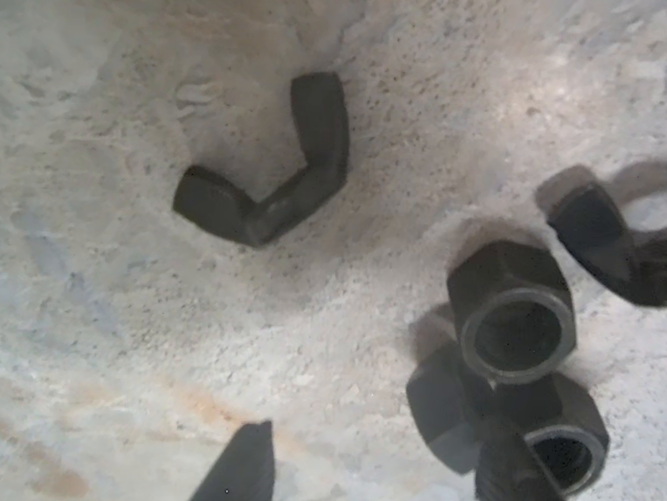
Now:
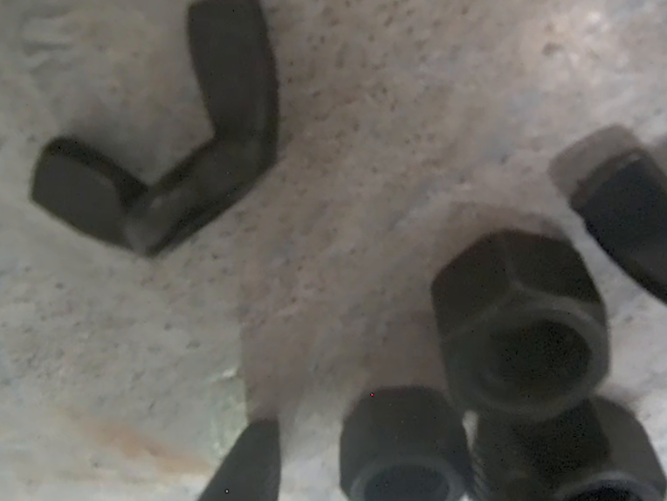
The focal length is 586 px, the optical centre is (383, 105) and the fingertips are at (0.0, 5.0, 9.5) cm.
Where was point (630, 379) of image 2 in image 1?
[598, 363]
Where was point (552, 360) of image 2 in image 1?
[534, 337]
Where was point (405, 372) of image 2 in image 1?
[424, 352]
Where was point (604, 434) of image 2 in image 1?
[557, 392]
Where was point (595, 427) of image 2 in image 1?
[551, 385]
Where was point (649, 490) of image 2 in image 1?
[594, 441]
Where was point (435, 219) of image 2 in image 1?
[450, 231]
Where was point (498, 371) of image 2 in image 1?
[493, 342]
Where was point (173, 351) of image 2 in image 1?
[251, 331]
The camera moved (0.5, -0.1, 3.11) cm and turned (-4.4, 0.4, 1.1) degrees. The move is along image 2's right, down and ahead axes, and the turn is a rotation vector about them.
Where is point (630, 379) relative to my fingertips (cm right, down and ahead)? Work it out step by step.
In image 1: (598, 363)
Lens distortion: small
With the camera's turn undone = (598, 363) rotated by (4.4, -0.4, -1.1) degrees = (591, 306)
Parallax in y = 306 − 379 = -73 px
Pixels from centre = 306 − 105 = 201 px
Depth = (focal length × move down − pixels from centre × move ahead) ÷ parallax = (586 × (-0.1) − 201 × 3.11) ÷ (-73) = (-58.6 − 625.11) ÷ (-73) = -683.71 ÷ (-73) = 9.4 cm
Right of the camera ≈ 4.0 cm
Down from the camera ≈ 4.1 cm
From the fingertips = (right, down, depth) − fingertips = (4.0, 4.1, 9.4) − (0.0, 5.0, 9.5) = (4.0, -0.9, -0.1) cm
Would closing now pinch that exact spot? maybe
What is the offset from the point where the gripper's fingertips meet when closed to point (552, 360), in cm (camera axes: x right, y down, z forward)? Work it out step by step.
In image 1: (534, 337)
Lens distortion: small
With the camera's turn undone = (534, 337) rotated by (4.4, -0.4, -1.1) degrees = (530, 283)
Parallax in y = 283 − 360 = -77 px
Pixels from centre = 283 − 105 = 178 px
Depth = (focal length × move down − pixels from centre × move ahead) ÷ parallax = (586 × (-0.1) − 178 × 3.11) ÷ (-77) = (-58.6 − 553.58) ÷ (-77) = -612.18 ÷ (-77) = 8.0 cm
Right of the camera ≈ 2.3 cm
Down from the camera ≈ 3.2 cm
From the fingertips = (right, down, depth) − fingertips = (2.3, 3.2, 8.0) − (0.0, 5.0, 9.5) = (2.3, -1.8, -1.5) cm
Would closing now pinch that exact spot? no
